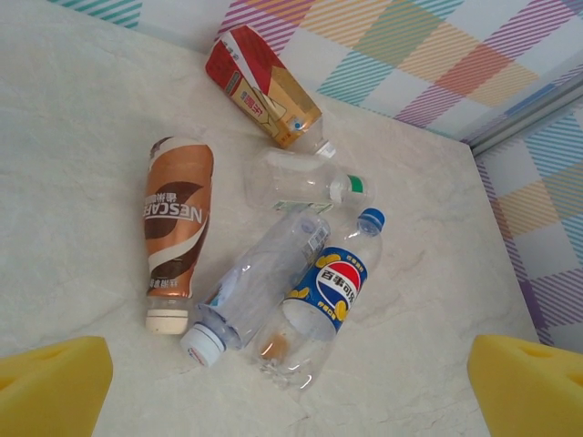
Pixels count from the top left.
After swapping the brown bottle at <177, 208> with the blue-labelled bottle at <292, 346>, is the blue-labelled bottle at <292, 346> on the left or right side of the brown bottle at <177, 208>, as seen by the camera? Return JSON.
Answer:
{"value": "left"}
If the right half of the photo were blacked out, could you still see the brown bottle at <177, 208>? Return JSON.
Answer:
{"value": "yes"}
